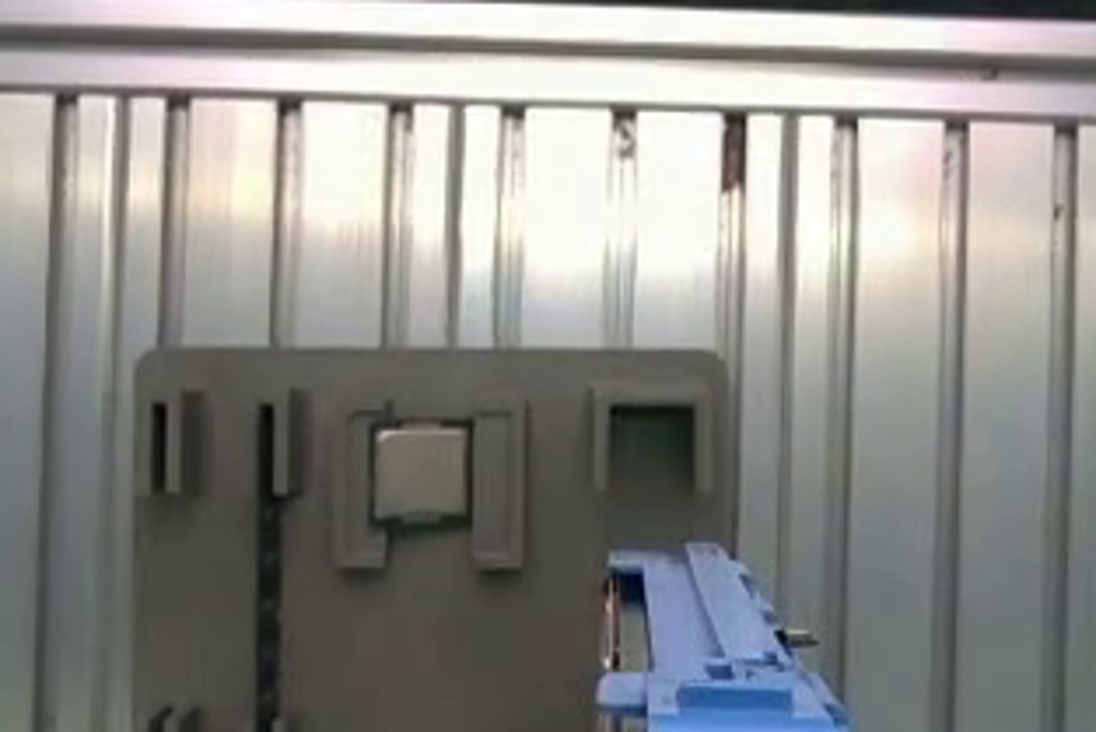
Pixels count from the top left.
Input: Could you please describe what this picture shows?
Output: A grey plate with raised brackets and a small square silvery piece sits on a grooved metal surface, with a blue plastic part at the lower right.
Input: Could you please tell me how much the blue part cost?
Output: I can't tell its price from the photo.
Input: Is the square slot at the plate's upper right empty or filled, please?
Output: It looks empty.
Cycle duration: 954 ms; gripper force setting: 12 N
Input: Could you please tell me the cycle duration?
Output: 954 ms
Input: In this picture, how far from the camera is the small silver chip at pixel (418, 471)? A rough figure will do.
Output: 0.48 m
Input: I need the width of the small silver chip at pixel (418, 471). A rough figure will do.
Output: 0.03 m
